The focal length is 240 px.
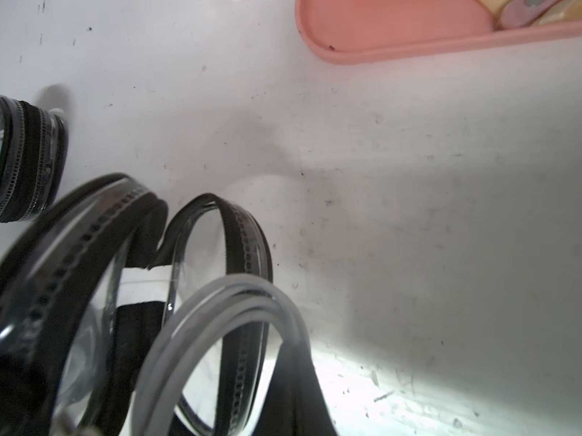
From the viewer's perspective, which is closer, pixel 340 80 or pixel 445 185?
pixel 445 185

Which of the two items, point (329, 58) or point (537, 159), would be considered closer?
point (537, 159)

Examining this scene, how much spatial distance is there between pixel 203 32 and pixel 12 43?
0.29 m

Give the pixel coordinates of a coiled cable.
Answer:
(218, 324)

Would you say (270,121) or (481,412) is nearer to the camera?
(481,412)

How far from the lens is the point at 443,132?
0.12 meters

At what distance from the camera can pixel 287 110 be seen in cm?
15.3

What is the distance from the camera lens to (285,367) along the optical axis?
79mm

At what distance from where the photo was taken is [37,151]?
0.22 meters

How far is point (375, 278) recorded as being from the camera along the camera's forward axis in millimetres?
127

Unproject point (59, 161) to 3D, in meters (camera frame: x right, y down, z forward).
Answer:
(-0.218, -0.049, 0.231)

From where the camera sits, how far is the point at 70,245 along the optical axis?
61 millimetres

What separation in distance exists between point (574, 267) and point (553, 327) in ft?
0.08

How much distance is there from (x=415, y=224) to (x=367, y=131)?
0.05m

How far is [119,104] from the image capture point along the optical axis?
211 mm

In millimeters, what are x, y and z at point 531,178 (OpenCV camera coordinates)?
(107, -16, 107)

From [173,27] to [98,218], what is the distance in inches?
7.71

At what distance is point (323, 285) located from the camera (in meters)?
0.14
